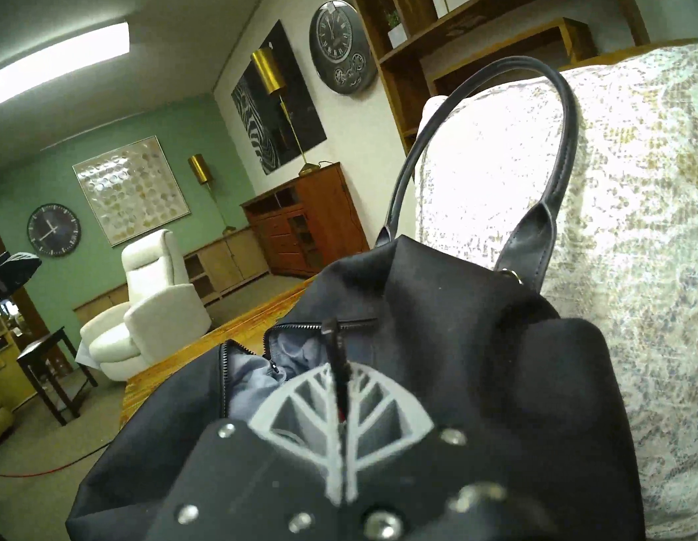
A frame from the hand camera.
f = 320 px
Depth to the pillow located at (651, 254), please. I'd estimate 16 centimeters.
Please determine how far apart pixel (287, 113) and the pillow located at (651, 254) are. Close to 305 centimeters.
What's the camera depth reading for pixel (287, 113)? Close to 278 centimeters.
